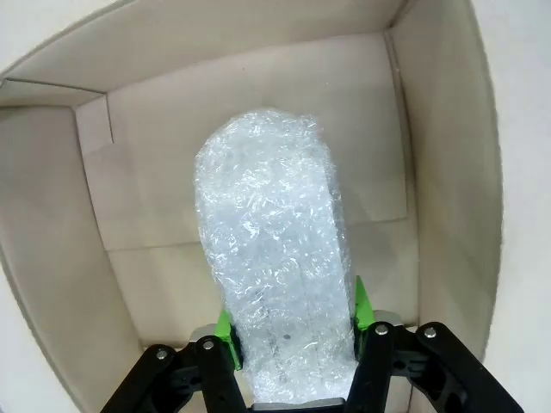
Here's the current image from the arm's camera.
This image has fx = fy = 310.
- Pixel column 436, row 280 and pixel column 515, row 188: which one is nearer to the camera?
- Pixel column 515, row 188.
- What's the z-distance of pixel column 202, row 40 from the camera?
- 15.2 cm.
- Find the depth of pixel column 195, row 377.
- 9.9 cm.
- How far is pixel column 162, row 318 from me, looking through this camera?
- 24.8 cm.
- Depth to pixel column 209, row 301, please.
- 23.7 cm.
- Pixel column 515, row 188 is how far from pixel column 195, row 377?
- 13.6 cm.
- Measure how far pixel column 162, row 318 and pixel column 209, row 301 are from each other.
- 5.2 cm.
